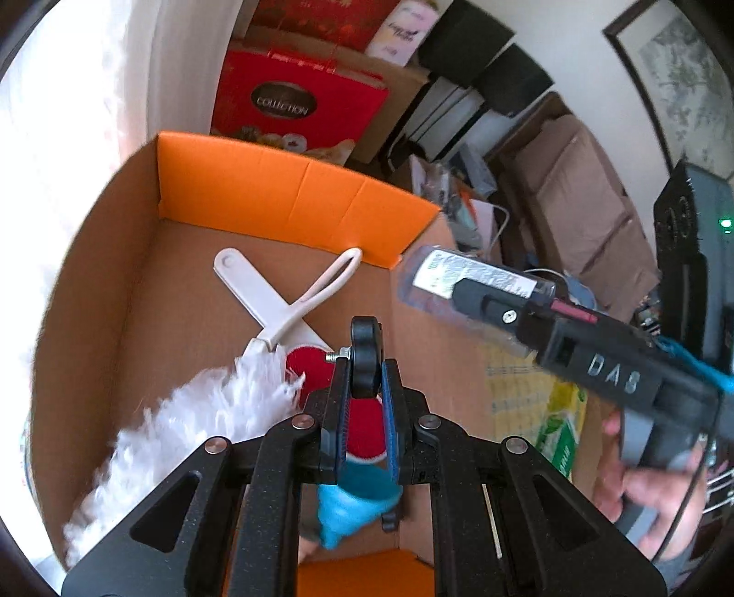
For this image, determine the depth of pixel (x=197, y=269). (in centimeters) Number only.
20.3
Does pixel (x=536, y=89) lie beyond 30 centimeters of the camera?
yes
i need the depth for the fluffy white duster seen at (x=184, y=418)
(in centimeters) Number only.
10.6
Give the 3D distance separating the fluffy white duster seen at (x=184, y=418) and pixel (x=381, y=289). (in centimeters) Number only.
21.2
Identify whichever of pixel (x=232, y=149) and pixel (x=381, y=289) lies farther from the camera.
pixel (x=381, y=289)
